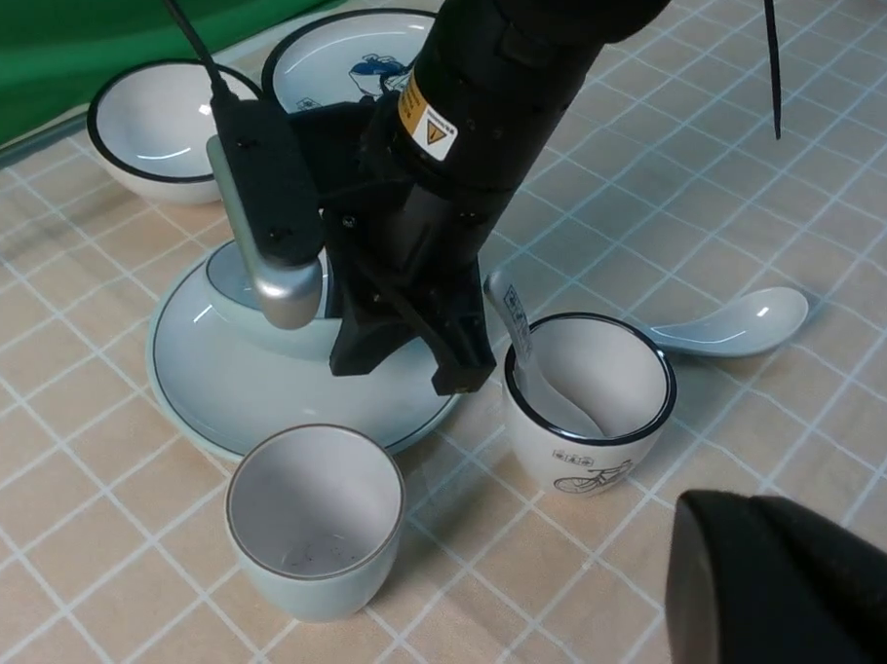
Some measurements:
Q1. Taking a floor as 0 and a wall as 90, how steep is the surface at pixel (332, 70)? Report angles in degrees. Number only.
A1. 9

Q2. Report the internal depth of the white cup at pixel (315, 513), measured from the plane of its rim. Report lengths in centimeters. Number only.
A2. 6.9

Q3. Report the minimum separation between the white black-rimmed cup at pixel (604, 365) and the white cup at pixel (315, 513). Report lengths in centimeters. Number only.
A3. 5.8

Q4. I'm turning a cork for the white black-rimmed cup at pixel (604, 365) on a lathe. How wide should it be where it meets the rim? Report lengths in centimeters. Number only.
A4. 7.2

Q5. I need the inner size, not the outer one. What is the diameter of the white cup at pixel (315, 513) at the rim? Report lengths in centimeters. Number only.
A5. 6.7

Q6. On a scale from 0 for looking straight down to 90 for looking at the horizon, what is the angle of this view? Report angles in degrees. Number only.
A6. 41

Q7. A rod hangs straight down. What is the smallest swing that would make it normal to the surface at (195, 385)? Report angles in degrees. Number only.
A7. 15

